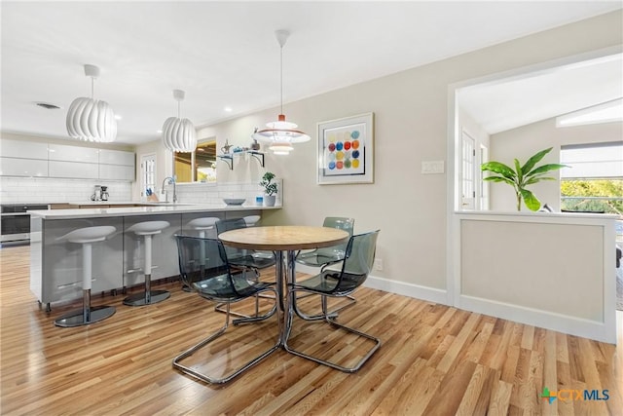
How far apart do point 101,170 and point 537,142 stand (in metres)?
9.84

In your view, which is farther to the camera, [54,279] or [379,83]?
[379,83]

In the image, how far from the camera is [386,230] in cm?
323

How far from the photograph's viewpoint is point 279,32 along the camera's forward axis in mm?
2371

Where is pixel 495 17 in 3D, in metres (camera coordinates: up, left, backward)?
(1.44, -1.40, -2.20)

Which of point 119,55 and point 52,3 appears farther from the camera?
point 119,55

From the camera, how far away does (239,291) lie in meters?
1.87

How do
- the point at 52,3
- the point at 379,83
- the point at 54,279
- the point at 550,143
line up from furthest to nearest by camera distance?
the point at 550,143
the point at 379,83
the point at 54,279
the point at 52,3

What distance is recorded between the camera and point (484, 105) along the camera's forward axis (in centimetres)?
420

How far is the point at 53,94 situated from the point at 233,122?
2345 millimetres

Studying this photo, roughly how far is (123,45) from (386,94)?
258 centimetres

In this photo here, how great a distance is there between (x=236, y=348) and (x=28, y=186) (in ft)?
23.6

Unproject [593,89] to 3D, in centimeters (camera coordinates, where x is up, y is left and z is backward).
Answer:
(173, -411, -423)

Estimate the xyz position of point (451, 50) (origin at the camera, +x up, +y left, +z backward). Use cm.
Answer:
(145, -129, -268)

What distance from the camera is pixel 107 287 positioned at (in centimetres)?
297

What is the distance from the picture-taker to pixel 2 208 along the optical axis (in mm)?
5645

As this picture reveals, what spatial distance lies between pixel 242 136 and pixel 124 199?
4.91 meters

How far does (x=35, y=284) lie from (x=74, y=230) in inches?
29.4

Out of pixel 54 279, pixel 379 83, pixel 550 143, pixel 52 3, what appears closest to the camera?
pixel 52 3

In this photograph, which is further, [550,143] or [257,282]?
[550,143]

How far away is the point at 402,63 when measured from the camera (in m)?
2.96

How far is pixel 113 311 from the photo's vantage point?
2.64 m

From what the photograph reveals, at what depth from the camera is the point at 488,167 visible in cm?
272
